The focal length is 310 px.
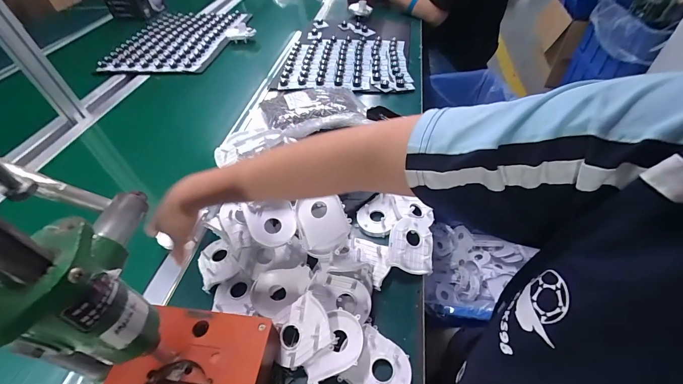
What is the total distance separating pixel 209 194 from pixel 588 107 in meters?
0.340

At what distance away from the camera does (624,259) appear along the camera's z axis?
169 millimetres

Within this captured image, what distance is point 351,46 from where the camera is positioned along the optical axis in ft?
3.007

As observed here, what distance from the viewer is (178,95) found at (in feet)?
2.911

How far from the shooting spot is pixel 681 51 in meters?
1.056

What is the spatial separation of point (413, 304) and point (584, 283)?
24.7 cm

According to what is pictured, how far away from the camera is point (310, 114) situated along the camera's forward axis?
641 millimetres

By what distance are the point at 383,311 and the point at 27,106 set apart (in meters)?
0.876

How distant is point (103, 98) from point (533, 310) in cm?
103.0

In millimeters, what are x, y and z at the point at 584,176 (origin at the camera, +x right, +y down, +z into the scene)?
(151, -10, 194)

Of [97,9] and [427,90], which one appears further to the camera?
[97,9]

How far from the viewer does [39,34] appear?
1.496m

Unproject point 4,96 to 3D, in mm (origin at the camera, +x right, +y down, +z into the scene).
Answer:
(-716, -203, 662)

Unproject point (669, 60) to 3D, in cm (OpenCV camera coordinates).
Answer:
(113.6, -45.4, 107.7)

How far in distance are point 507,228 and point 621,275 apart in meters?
0.123

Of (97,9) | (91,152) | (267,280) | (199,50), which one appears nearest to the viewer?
(267,280)

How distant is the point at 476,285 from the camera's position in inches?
31.48

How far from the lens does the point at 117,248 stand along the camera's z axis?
0.232m

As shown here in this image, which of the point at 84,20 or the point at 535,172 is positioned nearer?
the point at 535,172

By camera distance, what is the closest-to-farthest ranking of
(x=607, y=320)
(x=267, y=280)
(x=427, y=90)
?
1. (x=607, y=320)
2. (x=267, y=280)
3. (x=427, y=90)

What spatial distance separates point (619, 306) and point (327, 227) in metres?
0.302

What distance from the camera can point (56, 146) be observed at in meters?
0.762

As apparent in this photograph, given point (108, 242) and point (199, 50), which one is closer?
point (108, 242)
